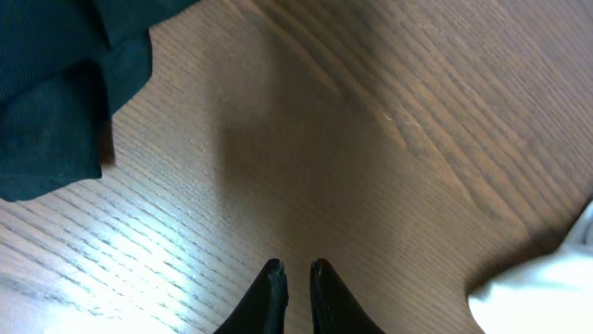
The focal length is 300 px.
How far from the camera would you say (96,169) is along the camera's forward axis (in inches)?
5.84

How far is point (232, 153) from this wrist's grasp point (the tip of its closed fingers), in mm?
103

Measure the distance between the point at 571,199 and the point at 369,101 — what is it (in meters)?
0.21

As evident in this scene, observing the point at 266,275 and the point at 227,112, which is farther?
the point at 227,112

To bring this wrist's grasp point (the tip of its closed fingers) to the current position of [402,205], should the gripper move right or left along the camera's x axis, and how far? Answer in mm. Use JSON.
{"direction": "right", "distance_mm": 75}

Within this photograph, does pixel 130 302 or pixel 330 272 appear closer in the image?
pixel 330 272

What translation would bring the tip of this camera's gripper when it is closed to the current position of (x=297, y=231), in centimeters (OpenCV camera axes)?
(0.0, 0.7, 9.9)

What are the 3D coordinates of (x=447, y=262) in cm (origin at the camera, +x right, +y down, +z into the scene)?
(11.2, 7.2, 22.7)

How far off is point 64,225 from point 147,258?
0.149 ft

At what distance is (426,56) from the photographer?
216mm

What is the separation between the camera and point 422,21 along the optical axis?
0.21 metres

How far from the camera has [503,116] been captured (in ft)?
0.78

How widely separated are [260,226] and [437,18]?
194 mm

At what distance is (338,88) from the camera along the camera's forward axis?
19.8cm

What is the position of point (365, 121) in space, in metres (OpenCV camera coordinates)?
(0.045, -0.031, 0.204)

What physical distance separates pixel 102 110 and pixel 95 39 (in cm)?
3.6

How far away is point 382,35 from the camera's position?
0.673 ft

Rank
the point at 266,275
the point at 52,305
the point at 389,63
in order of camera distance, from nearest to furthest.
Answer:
1. the point at 266,275
2. the point at 52,305
3. the point at 389,63

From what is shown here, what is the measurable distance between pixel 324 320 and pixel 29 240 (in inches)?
6.65

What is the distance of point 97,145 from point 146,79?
0.144ft

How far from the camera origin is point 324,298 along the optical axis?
6.8 centimetres

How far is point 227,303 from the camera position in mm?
184

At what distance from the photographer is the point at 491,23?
0.23m

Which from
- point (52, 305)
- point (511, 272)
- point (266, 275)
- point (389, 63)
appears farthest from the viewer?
point (511, 272)

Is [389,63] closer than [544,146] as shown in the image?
Yes

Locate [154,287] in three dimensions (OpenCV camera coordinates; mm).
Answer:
(-83, 69, 172)

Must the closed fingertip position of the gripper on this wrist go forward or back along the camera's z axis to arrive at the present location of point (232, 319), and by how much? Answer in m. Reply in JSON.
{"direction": "back", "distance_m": 0.036}
